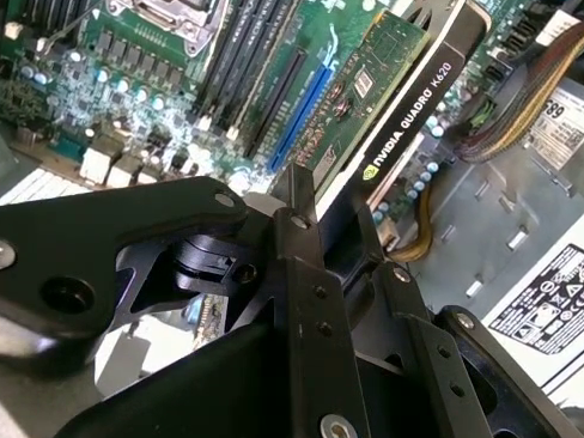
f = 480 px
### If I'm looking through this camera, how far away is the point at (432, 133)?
348 millimeters

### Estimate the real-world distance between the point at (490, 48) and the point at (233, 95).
182 millimeters

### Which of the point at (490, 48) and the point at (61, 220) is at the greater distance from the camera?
The point at (490, 48)

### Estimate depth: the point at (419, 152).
360 millimeters

